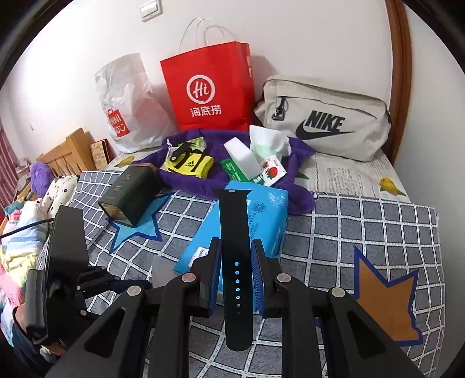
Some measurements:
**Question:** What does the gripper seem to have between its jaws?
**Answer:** There is a long, thin black object with small dots on it between the jaws.

**Question:** How much jaw opening does the thing at column 241, row 157 require?
**Answer:** 3.4 centimeters

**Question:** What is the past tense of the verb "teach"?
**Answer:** Taught

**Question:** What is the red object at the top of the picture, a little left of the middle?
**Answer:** It is a red shopping bag with a white ring logo.

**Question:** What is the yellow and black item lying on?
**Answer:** It is lying on a purple cloth.

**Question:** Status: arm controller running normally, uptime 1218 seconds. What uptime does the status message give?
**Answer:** 1218 seconds

